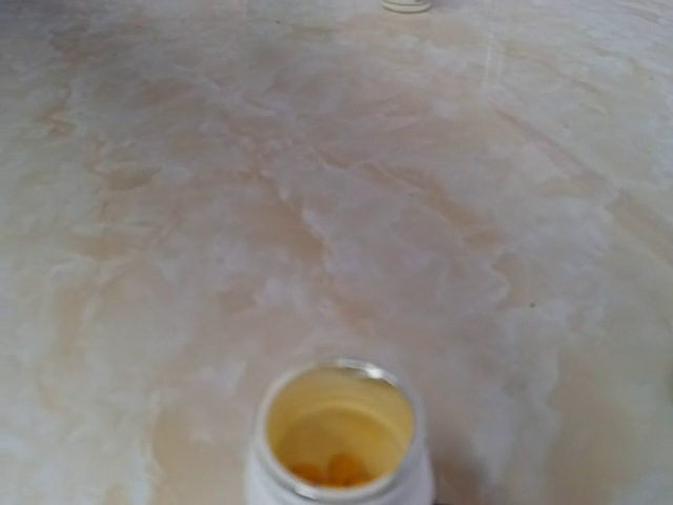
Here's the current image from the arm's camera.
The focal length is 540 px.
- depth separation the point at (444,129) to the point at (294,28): 8.9cm
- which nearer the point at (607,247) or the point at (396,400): the point at (396,400)
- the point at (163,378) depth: 13.0cm
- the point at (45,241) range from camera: 16.9cm
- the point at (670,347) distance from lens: 13.2cm
